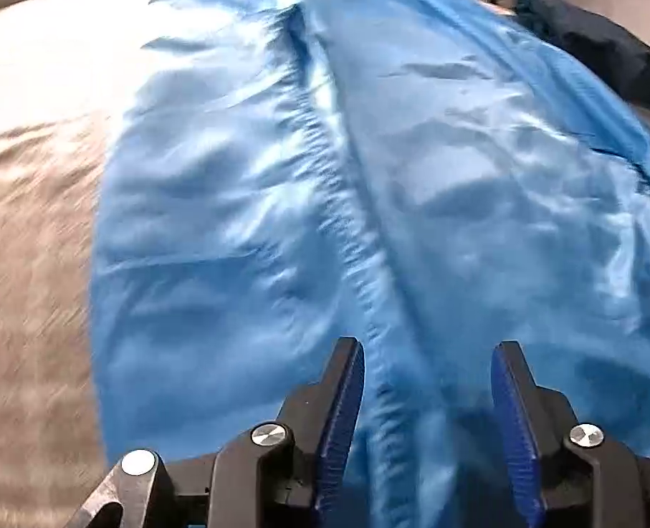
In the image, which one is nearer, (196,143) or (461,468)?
(461,468)

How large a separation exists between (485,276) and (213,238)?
16.0 centimetres

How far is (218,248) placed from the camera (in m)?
0.243

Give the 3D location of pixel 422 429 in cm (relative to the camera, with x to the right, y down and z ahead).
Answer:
(4.1, 7.4, 18.4)

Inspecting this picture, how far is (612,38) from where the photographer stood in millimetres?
484

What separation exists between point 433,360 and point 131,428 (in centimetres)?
15.1

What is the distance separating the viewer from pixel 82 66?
0.343 m

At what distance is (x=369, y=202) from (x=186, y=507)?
222mm

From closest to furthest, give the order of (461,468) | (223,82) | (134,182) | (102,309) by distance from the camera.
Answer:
(461,468), (102,309), (134,182), (223,82)

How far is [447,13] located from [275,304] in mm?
461

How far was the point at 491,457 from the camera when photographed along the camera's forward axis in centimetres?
18.6

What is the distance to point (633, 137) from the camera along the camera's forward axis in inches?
13.29

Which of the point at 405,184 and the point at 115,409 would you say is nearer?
the point at 115,409

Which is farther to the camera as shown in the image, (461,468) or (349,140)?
(349,140)

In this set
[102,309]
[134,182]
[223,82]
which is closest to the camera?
[102,309]

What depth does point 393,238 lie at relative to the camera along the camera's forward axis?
0.844ft

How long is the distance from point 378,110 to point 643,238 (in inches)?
9.49

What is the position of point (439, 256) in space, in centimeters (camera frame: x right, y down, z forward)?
(6.7, -0.5, 25.4)

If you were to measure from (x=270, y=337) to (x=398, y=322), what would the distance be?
0.064 meters

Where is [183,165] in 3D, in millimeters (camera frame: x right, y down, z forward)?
(-96, -63, 279)

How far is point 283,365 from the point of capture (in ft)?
0.682

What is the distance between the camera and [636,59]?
46.9cm

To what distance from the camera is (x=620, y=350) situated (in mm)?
221
